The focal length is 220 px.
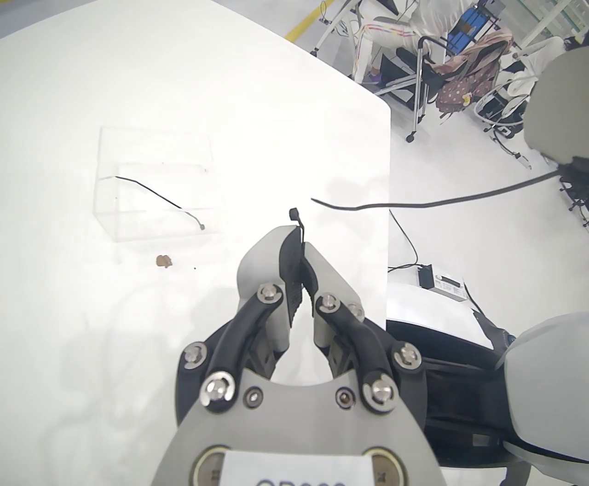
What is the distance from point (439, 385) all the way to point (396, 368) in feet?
2.411

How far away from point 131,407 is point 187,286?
9.3 cm

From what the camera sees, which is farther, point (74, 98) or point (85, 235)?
point (74, 98)

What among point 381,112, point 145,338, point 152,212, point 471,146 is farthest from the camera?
point 471,146

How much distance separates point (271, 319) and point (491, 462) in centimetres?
95.3

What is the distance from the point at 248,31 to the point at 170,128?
0.342 metres

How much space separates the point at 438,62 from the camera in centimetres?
158.0

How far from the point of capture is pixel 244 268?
100 millimetres

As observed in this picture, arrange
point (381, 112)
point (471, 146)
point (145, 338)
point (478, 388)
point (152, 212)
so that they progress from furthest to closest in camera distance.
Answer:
point (471, 146)
point (478, 388)
point (381, 112)
point (152, 212)
point (145, 338)

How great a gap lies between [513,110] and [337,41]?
2467 millimetres

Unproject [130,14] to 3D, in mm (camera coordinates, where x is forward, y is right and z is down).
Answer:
(324, -281, -379)

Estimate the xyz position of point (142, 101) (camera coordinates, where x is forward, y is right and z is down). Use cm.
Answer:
(26.3, -19.6, -17.8)

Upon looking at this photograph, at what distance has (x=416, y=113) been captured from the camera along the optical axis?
6.206ft

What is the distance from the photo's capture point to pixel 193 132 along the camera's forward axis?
27.1 cm

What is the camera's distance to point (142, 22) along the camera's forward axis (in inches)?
12.84

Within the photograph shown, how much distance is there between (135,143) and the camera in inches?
9.24

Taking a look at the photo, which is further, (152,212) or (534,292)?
(534,292)

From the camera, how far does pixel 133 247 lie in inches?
7.52

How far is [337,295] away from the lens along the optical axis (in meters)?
0.093

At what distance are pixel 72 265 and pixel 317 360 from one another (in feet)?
0.740

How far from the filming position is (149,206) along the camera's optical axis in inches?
8.36

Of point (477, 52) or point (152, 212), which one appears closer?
point (152, 212)

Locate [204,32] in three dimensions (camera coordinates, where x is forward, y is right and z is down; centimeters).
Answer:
(37.2, -17.2, -38.0)
